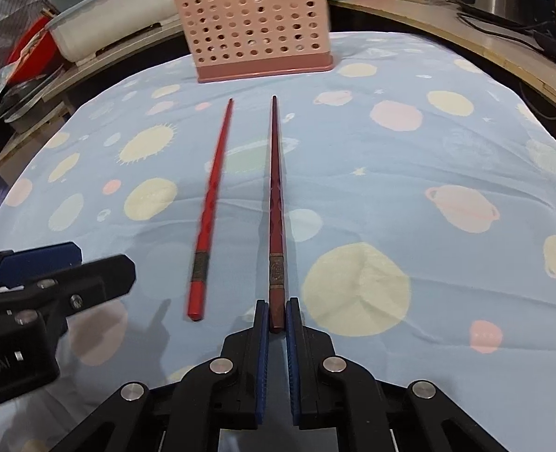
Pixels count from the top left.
Q: please estimate depth for the pale blue planet-print cloth at (438, 149)
Use cm. Format: JSON
A: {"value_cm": 19.6}
Q: Estimate the true distance between the pale blue planet-print cloth at (438, 149) and the dark chopstick at (275, 185). Use cm. Format: JSON
A: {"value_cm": 13.3}
Q: Which is closer to where the photo was taken from, the dark chopstick at (275, 185) or the spot at (340, 306)? Format: JSON
A: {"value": "spot at (340, 306)"}
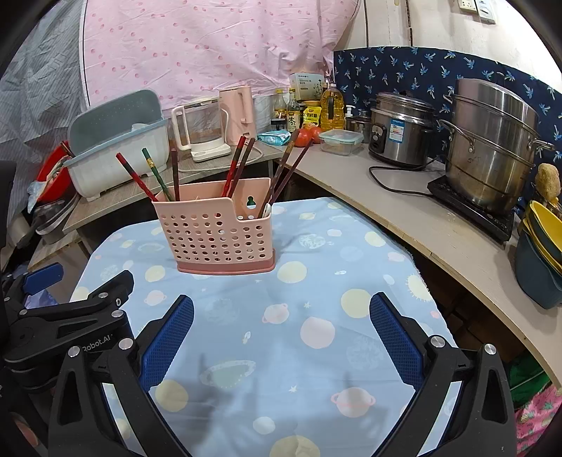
Q: please estimate depth for the spot at (273, 185)
Use cm. Format: JSON
A: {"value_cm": 32.5}
Q: Estimate the true distance between the spot at (457, 236) and the spot at (307, 255). Use cm. Format: JSON
A: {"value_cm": 35.4}
Q: Which is closer to where the photo was taken from, the spot at (347, 284) or the spot at (306, 413)? Format: JSON
A: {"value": "spot at (306, 413)"}
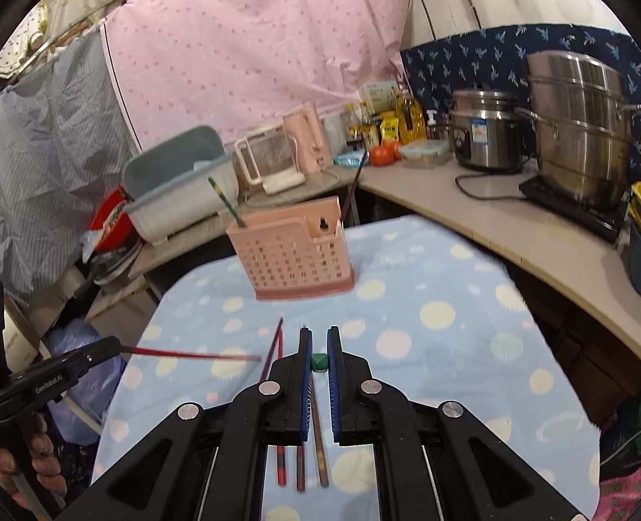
Q: please estimate depth for the spot at (514, 345)
Use cm. Format: JSON
A: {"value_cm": 25.8}
Q: Estimate the true distance between the spot at (415, 468) and the green chopstick at (319, 362). Use cm. Format: JSON
A: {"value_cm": 7.5}
Q: Which is closer to where the photo was taken from, the green chopstick at (319, 362) or the spot at (362, 453)? Format: JSON
A: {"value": "green chopstick at (319, 362)"}
